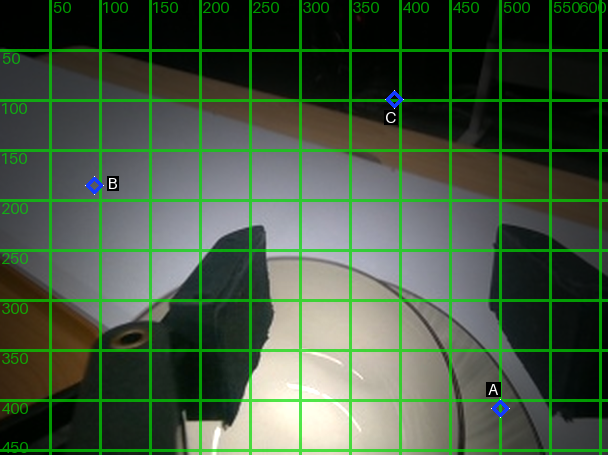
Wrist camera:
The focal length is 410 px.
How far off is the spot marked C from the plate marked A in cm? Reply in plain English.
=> The estimated distance from the spot marked C to the plate marked A is 193.4 cm.
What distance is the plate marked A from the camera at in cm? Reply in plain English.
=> Looking through the camera, the plate marked A is about 15.9 cm away.
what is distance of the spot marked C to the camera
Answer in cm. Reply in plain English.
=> The scene depth at the spot marked C is 193.3 cm.
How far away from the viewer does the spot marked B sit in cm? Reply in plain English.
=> Measured from the camera, the spot marked B is 34.8 cm away.
